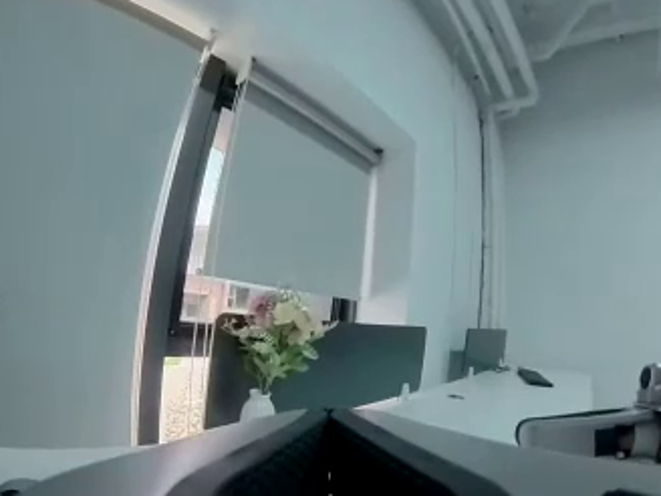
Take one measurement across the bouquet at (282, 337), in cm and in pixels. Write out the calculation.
Physical size ≈ 16.0 cm
Endpoints: (258, 297), (304, 371)
Size in the image = sqrt((304 - 258)^2 + (371 - 297)^2) = 87 px
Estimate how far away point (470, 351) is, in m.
1.306
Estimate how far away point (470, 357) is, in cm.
130.9
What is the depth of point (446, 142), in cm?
145.7
